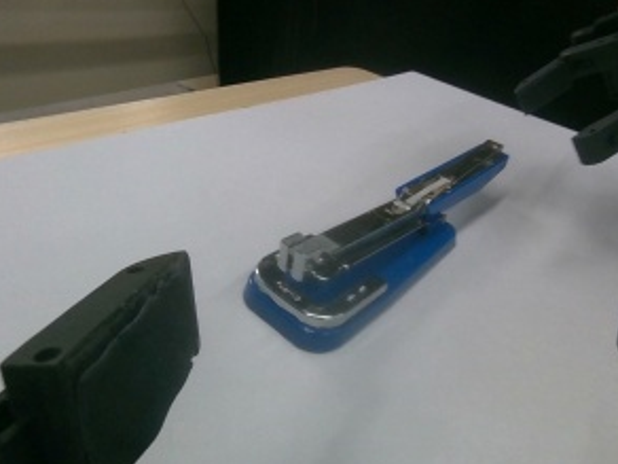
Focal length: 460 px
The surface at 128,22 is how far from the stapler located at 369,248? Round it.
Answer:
It's about 55 in.
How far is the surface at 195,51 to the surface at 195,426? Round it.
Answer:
That's roughly 62 in.
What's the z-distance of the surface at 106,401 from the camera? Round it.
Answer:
The depth is 3 in.
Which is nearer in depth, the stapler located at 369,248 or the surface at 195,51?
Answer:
Looks like the stapler located at 369,248.
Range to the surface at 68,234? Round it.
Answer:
Its depth is about 10 in.
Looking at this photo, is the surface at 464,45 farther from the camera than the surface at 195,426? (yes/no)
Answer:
Yes.
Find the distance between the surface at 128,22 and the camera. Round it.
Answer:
Approximately 54 in.
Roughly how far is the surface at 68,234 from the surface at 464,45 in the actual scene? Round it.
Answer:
It's about 31 in.
